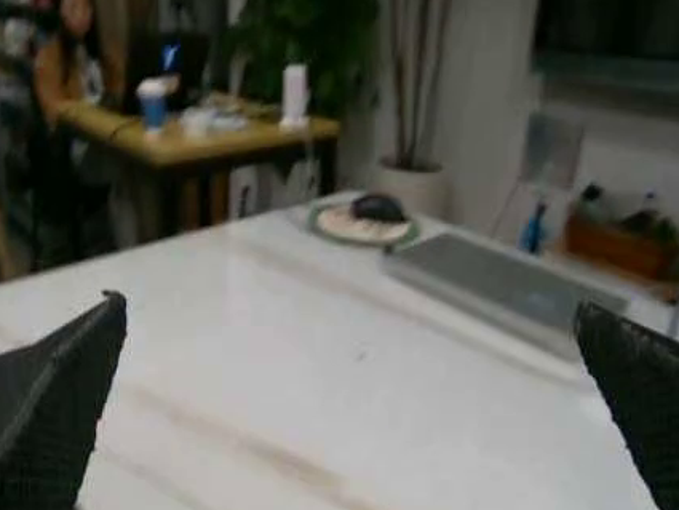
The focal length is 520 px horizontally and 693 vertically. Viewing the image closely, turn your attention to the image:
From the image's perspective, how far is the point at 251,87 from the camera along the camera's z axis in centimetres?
289.1

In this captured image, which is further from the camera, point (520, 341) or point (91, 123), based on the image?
point (91, 123)

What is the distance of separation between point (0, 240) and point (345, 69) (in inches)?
76.42

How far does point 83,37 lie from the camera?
2351 millimetres

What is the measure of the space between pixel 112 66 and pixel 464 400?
2333 mm

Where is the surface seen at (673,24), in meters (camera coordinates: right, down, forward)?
(1.196, -0.617, 2.014)

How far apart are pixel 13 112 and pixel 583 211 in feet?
9.188

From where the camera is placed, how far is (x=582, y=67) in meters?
2.239

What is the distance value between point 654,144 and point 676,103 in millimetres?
133

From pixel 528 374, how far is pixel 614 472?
0.451 feet

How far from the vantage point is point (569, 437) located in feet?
1.710

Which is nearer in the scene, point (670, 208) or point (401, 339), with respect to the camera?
point (401, 339)

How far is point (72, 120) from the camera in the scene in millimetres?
1867

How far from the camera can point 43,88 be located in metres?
2.257

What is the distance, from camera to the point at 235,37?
292.9 centimetres

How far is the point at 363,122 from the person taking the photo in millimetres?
3244

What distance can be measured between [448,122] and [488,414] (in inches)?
95.63

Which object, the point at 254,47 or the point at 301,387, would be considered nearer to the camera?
the point at 301,387

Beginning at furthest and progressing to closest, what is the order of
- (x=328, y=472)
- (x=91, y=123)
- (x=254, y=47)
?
(x=254, y=47), (x=91, y=123), (x=328, y=472)

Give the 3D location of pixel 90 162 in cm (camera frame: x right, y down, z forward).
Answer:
(-108.6, -30.4, 218.6)

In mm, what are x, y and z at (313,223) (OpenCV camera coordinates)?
(-50, -44, 973)

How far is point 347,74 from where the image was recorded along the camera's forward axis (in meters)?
2.993

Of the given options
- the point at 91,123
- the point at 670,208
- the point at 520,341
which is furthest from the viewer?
the point at 670,208
